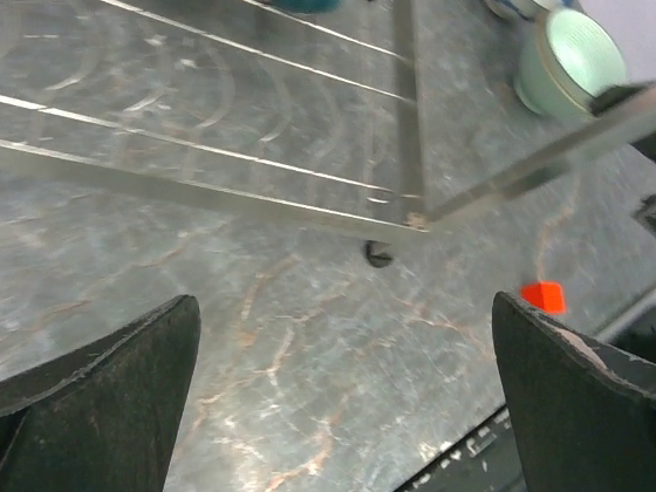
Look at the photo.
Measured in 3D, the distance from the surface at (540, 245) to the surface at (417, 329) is 18.2 centimeters.
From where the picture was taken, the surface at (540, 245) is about 48.7 centimeters away.
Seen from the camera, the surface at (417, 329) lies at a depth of 38.9 centimeters.
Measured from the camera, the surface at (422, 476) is 35.6 centimeters away.
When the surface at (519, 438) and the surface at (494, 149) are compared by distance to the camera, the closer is the surface at (519, 438).
